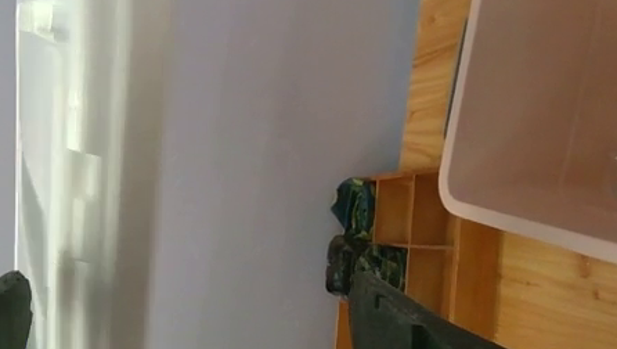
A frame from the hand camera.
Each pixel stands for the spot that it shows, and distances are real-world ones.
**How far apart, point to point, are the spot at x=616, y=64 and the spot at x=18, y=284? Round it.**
Approximately 52 centimeters.

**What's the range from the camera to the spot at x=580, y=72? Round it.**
Its depth is about 52 centimeters.

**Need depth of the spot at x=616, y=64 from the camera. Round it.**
53 centimeters or so.

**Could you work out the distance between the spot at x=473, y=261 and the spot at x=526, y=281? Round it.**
Somewhere around 5 centimeters.

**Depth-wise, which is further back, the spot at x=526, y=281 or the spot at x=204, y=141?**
The spot at x=204, y=141 sits farther back.

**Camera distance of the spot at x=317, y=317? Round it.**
Somewhere near 87 centimeters.

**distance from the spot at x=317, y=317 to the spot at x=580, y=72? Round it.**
About 49 centimeters, straight-line.

